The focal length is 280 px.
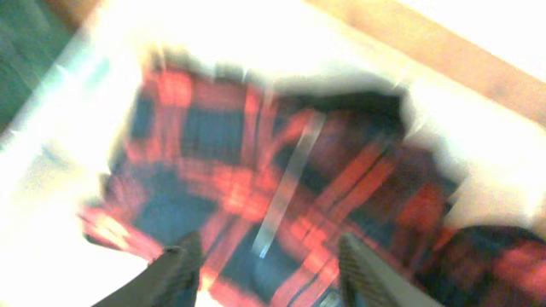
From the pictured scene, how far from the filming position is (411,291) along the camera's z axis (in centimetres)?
6.1

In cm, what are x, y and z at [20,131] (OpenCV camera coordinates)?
(-29.3, -2.4, 32.0)

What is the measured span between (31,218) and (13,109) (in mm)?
132

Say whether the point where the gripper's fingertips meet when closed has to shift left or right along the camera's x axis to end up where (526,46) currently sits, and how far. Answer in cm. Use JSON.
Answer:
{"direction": "right", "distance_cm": 36.8}

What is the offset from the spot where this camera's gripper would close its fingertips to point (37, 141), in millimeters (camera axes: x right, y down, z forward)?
(-272, -47, 226)

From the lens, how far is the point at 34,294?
0.944ft

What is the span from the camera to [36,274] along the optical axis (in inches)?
11.48

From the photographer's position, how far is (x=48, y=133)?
324 mm

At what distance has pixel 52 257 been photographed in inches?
11.70

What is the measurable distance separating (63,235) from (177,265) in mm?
312

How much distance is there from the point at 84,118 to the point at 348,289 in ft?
1.181

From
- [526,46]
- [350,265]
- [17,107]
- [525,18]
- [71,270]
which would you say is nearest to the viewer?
[350,265]

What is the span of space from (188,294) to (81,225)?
0.292 metres

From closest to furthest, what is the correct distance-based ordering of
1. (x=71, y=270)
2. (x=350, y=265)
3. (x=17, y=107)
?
(x=350, y=265), (x=71, y=270), (x=17, y=107)

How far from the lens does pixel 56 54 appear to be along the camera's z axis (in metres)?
0.346

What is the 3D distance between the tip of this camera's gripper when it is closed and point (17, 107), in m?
0.388

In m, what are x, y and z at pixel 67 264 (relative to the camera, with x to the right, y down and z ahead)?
(-0.220, 0.122, 0.298)

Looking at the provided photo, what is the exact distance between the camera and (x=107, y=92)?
0.343 meters

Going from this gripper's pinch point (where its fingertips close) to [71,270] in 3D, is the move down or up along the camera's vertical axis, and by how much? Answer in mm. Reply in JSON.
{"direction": "down", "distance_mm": 94}

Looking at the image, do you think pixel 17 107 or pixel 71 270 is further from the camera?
pixel 17 107

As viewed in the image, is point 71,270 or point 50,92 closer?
point 71,270

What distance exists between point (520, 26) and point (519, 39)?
25mm

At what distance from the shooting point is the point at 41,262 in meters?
0.295

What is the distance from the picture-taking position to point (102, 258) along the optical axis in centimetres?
30.3

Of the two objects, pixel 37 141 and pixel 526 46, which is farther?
pixel 526 46

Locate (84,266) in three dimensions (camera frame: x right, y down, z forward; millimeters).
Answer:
(-203, 125, 300)
